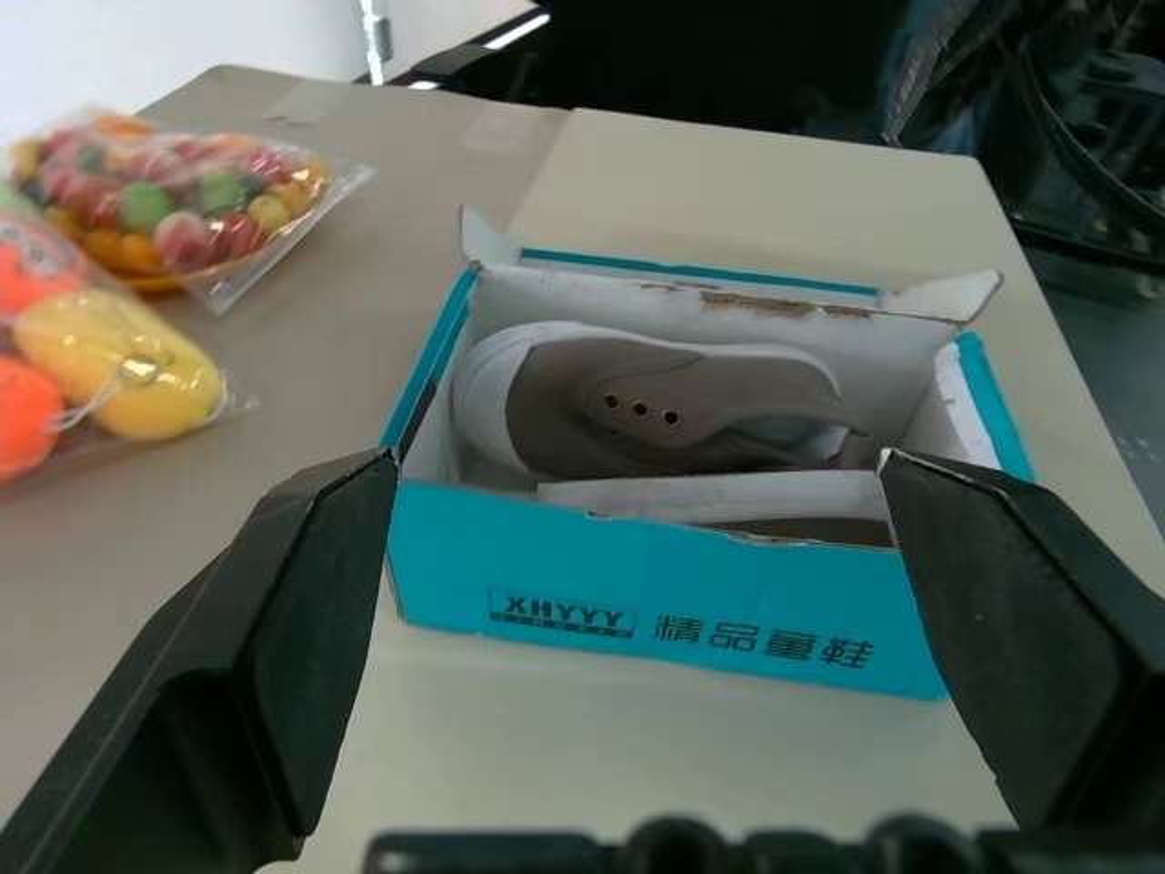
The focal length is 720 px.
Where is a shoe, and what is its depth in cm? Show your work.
Location: (556, 399)
Endpoints: (452, 400), (840, 400)
Span in pixels = 840 − 452 = 388 px
Physical span ≈ 14.4 cm
Distance from the camera = focal length × physical span ÷ span in pixels = 720 × 14.4 ÷ 388 = 26.7 cm
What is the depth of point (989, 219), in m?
0.525
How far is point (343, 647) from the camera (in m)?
0.080
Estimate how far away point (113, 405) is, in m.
0.289
